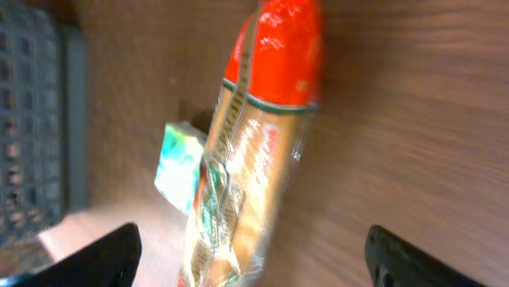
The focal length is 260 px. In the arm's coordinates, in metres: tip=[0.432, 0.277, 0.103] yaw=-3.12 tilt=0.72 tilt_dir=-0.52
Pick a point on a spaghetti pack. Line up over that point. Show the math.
Spaghetti pack: pixel (254, 143)
Going straight down, the gripper lands at: (346, 181)
Offset right in the picture ≈ -0.039 m
Offset up in the picture ≈ 0.029 m
Picture right, in the arm's axes = (cos(yaw), sin(yaw)) = (cos(-3.12), sin(-3.12)) = (-1.000, -0.022)
Picture up, in the arm's axes = (-sin(yaw), cos(yaw)) = (0.022, -1.000)
Move = offset right · picture right + offset up · picture up = -0.039 · (-1.000, -0.022) + 0.029 · (0.022, -1.000) = (0.040, -0.028) m
Target = tip + move = (0.432, 0.277) + (0.040, -0.028) = (0.472, 0.249) m
Length of the move = √(0.040² + (-0.028)²) = 0.049 m
Lined up to begin with (within 0.02 m)? 0.049 ≥ 0.02, so no
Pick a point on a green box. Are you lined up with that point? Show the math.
Green box: pixel (179, 163)
Going straight down, the gripper lands at: (346, 181)
Offset right in the picture ≈ -0.145 m
Offset up in the picture ≈ 0.003 m
Picture right, in the arm's axes = (cos(yaw), sin(yaw)) = (cos(-3.12), sin(-3.12)) = (-1.000, -0.022)
Picture up, in the arm's axes = (-sin(yaw), cos(yaw)) = (0.022, -1.000)
Move = offset right · picture right + offset up · picture up = -0.145 · (-1.000, -0.022) + 0.003 · (0.022, -1.000) = (0.145, 0.000) m
Target = tip + move = (0.432, 0.277) + (0.145, 0.000) = (0.577, 0.277) m
Length of the move = √(0.145² + 0.000²) = 0.145 m
Lined up (within 0.02 m)? 0.145 ≥ 0.02, so no
